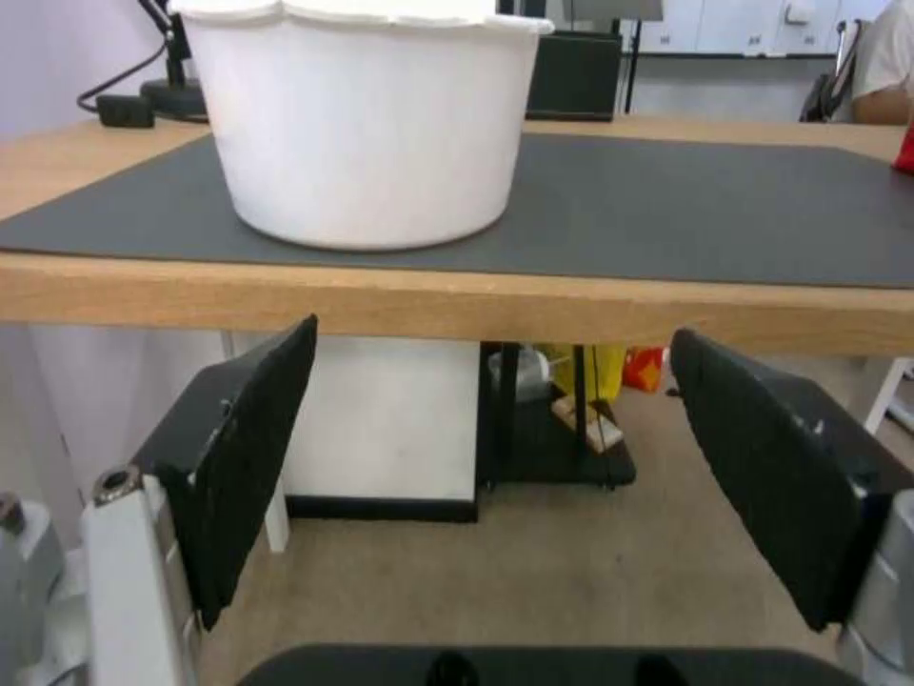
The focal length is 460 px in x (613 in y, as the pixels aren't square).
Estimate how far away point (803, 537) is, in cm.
8.7
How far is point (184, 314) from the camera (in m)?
0.263
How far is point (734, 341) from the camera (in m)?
0.259
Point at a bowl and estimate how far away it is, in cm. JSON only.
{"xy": [367, 124], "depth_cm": 23.7}
